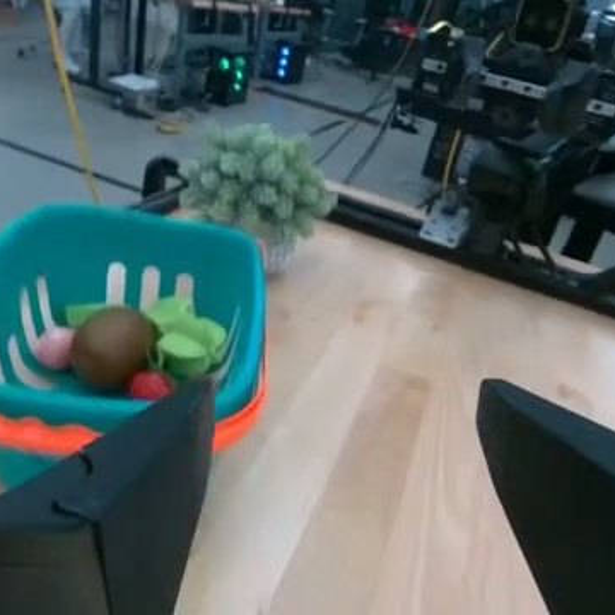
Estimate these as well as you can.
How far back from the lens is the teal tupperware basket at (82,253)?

About 16.5 inches

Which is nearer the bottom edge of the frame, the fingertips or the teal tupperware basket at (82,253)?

The fingertips

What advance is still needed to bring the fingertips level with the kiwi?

About 9.4 inches

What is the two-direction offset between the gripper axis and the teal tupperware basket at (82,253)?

7.0 inches to the left, 1.8 inches down

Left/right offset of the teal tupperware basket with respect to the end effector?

7.0 inches to the left

